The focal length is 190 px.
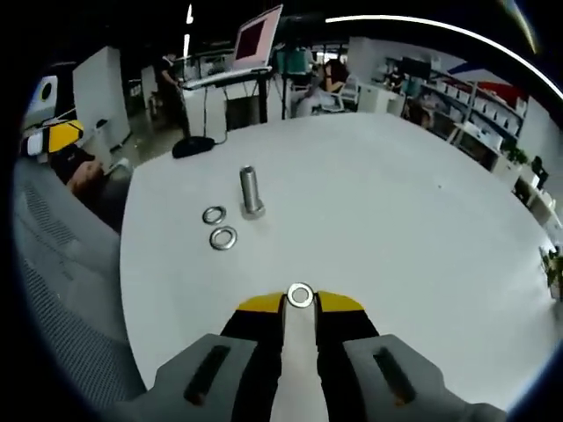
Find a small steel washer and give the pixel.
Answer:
(301, 296)

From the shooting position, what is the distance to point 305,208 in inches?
10.36

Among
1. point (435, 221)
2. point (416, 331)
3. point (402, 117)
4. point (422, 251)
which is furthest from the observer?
point (402, 117)

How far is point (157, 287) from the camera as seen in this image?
159 mm

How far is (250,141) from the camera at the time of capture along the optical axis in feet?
1.420

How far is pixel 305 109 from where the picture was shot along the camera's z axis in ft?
6.824

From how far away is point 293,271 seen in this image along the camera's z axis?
192 mm

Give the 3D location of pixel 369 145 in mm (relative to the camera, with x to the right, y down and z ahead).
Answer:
(203, -175, 453)

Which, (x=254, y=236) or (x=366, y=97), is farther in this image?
(x=366, y=97)

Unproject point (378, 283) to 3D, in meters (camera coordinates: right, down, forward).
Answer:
(0.094, 0.081, 0.180)

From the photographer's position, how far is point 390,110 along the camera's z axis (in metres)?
3.022

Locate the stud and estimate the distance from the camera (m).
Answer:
[252,192], 0.224 m

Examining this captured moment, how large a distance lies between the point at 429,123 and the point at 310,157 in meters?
4.440

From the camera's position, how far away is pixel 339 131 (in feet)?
1.696

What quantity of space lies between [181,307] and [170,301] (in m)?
0.017

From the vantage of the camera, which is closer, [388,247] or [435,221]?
[388,247]

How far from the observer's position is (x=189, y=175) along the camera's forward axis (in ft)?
1.062

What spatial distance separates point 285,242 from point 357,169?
22.7cm

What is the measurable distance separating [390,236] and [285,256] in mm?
144
